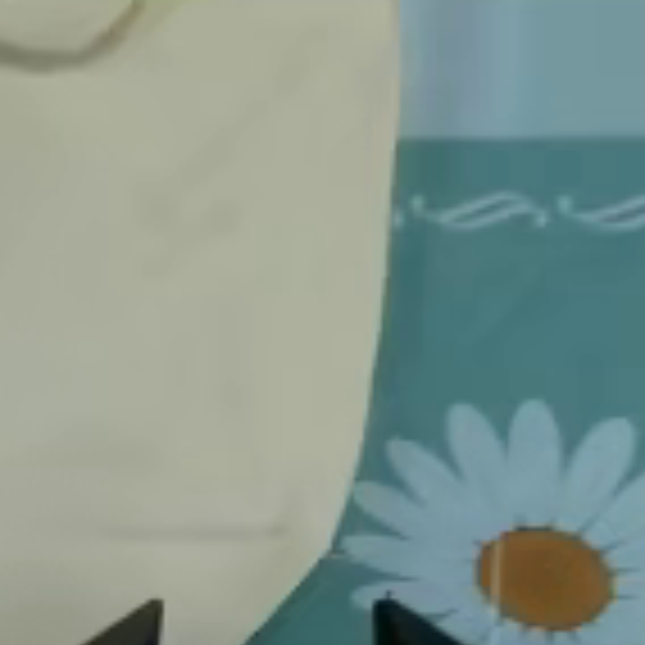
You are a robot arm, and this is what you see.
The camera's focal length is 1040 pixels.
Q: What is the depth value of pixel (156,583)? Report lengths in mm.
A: About 385 mm.
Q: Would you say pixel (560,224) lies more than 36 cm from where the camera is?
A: No.
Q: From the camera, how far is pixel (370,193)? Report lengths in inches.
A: Pixel (370,193) sits about 11.7 in away.
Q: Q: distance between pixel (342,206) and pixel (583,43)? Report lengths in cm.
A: roughly 7.5 cm
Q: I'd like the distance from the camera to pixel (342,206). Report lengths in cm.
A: It's 30.1 cm away.
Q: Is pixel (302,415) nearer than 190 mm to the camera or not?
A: No.
